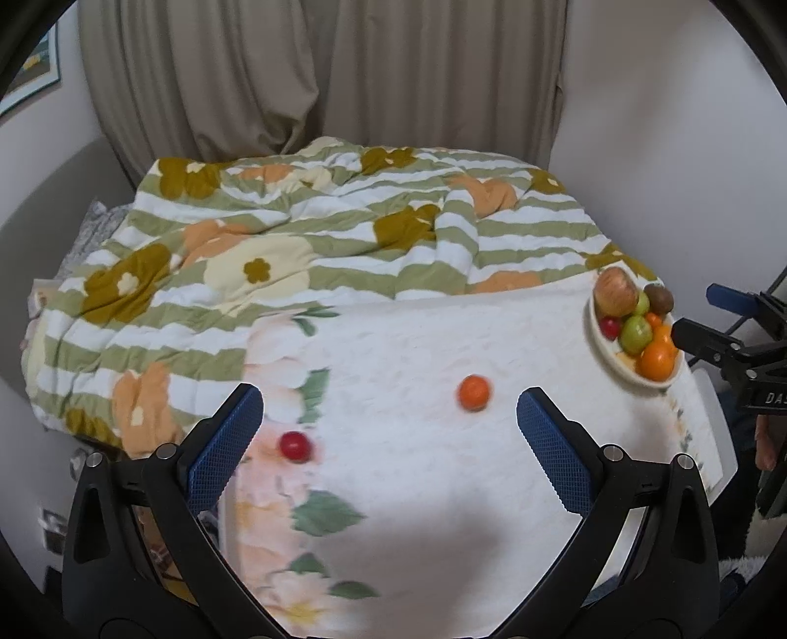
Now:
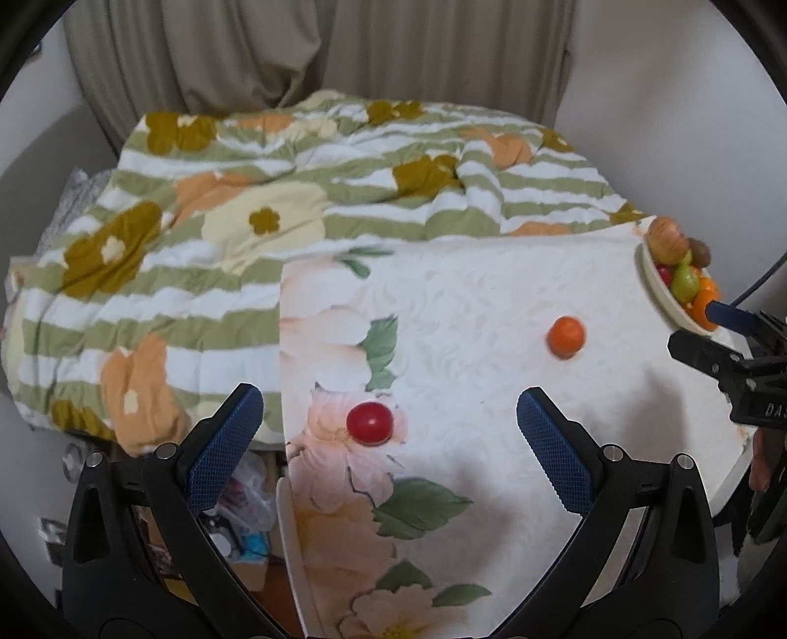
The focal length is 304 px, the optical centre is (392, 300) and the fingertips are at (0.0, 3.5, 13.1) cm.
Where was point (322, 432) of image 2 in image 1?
[264, 449]
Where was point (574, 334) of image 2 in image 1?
[477, 392]
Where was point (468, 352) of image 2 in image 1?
[381, 401]
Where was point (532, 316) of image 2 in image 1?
[449, 373]
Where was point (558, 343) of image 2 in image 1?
[465, 398]
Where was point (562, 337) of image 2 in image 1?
[466, 394]
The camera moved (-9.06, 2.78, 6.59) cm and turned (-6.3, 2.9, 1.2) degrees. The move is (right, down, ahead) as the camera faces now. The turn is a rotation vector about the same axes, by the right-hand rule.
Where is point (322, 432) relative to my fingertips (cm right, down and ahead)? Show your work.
In image 1: (264, 449)
Lens distortion: too large to triangulate
Depth by eye ≈ 20.8 cm
Right of the camera ≈ -5.2 cm
Down from the camera ≈ 9.9 cm
From the fingertips = (right, down, depth) − fingertips = (-5.2, 9.9, 20.8) − (0.0, 3.5, 13.1) = (-5.2, 6.4, 7.7) cm
Between the fingers? no
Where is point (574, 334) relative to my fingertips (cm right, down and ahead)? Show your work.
In image 1: (477, 392)
Lens distortion: too large to triangulate
Depth by eye ≈ 23.5 cm
Right of the camera ≈ 16.4 cm
Down from the camera ≈ 3.1 cm
From the fingertips = (right, down, depth) − fingertips = (16.4, 3.1, 23.5) − (0.0, 3.5, 13.1) = (16.4, -0.4, 10.4) cm
Between the fingers? no
